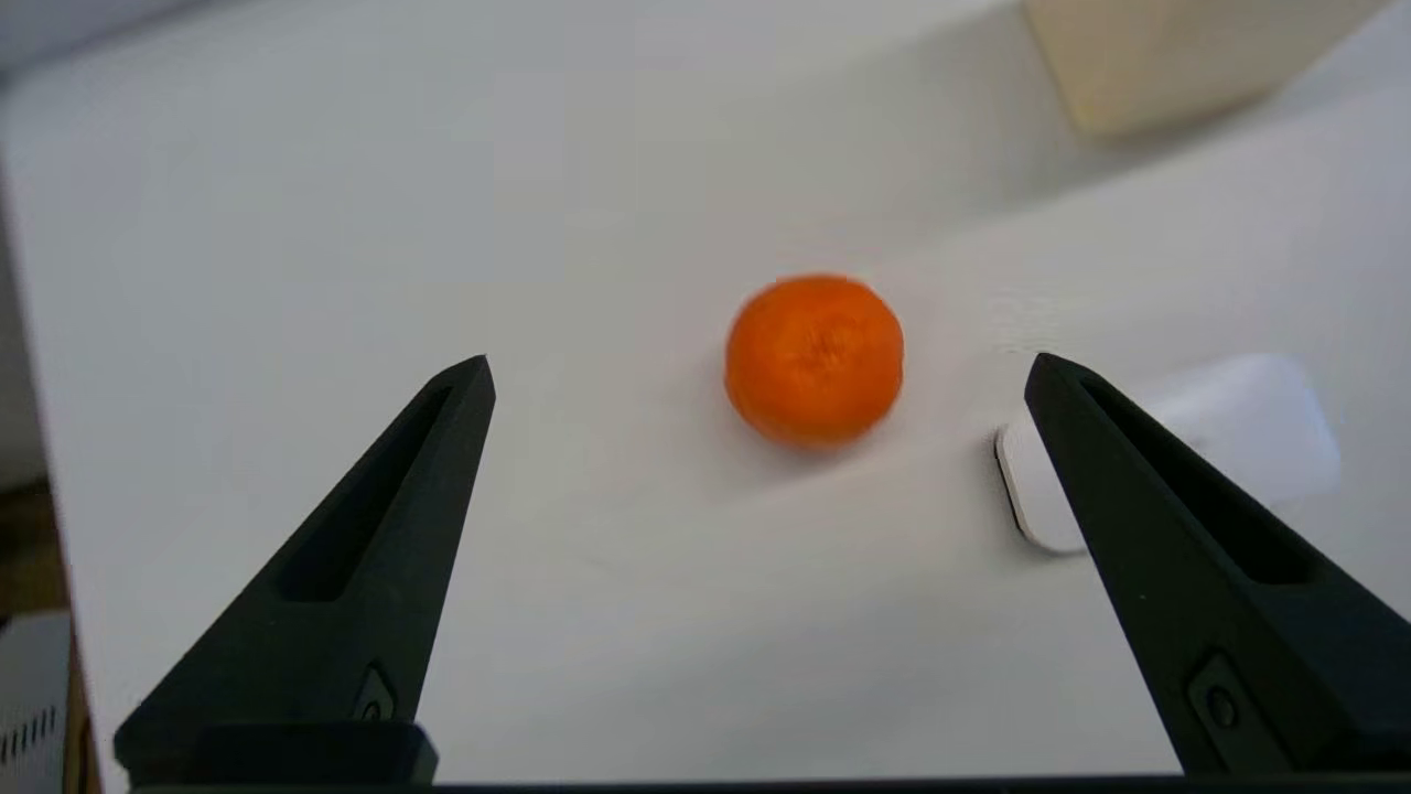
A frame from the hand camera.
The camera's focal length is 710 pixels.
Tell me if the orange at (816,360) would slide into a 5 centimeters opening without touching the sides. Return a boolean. false
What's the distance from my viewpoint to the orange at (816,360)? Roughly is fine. 26 centimeters
